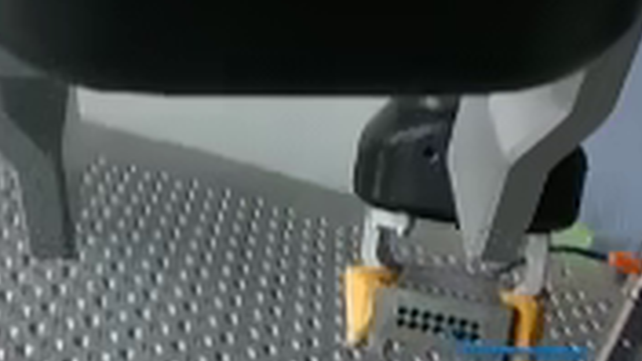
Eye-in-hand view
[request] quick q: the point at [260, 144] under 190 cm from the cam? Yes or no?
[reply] yes
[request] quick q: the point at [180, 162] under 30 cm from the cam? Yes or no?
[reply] no
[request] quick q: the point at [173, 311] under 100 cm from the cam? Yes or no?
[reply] yes
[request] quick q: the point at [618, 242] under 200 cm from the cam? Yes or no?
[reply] yes
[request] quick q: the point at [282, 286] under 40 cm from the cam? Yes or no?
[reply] no
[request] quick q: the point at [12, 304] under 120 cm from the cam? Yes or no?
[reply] yes
